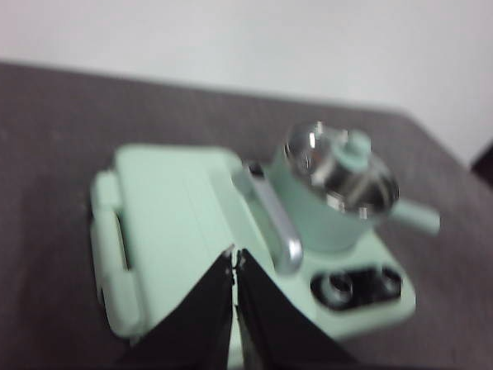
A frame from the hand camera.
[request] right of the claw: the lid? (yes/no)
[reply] Yes.
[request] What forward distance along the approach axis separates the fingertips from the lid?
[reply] 0.334 m.
